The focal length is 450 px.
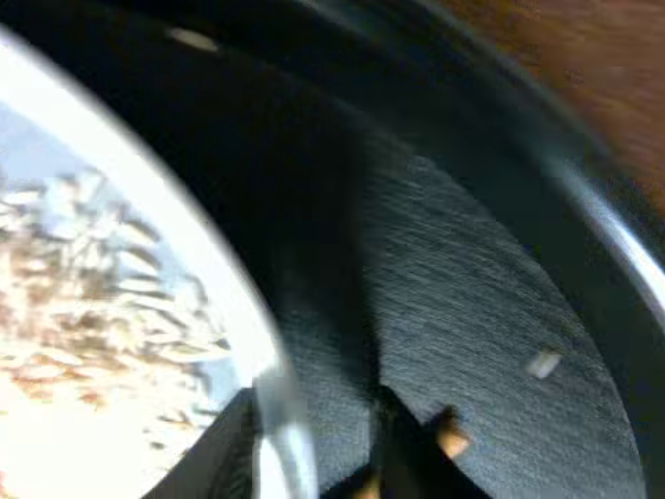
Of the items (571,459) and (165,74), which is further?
(571,459)

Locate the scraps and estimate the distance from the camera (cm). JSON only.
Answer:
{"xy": [0, 305], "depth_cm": 8.0}

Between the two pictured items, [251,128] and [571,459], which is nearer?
[251,128]

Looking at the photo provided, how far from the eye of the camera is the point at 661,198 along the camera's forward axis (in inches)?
3.65

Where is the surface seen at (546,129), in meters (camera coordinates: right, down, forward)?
(0.037, -0.021, 0.079)

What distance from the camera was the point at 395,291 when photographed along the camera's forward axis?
0.092m

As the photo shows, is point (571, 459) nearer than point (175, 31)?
No

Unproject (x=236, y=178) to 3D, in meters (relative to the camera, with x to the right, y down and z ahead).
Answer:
(-0.018, -0.013, 0.083)

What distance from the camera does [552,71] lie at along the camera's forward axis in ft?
0.277

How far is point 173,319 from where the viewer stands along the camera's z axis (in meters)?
0.087

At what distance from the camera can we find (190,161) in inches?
3.22

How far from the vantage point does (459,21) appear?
0.080m

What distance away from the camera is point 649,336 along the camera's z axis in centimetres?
9.0

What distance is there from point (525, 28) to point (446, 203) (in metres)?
0.034

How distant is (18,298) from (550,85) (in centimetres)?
10.6

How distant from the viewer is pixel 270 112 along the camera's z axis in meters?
0.080

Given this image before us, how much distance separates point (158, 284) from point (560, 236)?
0.077 meters
